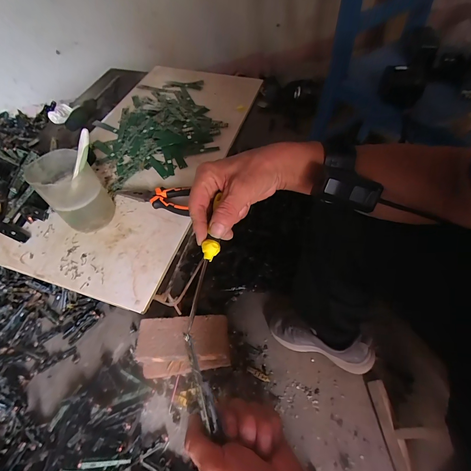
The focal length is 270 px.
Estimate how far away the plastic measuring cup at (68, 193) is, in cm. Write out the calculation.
Endpoints: (41, 156), (106, 225)
Actual span ≈ 13.6 cm
Span in pixels = √((106 - 41)² + (225 - 156)²) = 95 px
Depth = focal length × actual span / span in pixels = 270 × 13.6 / 95 = 38.7 cm
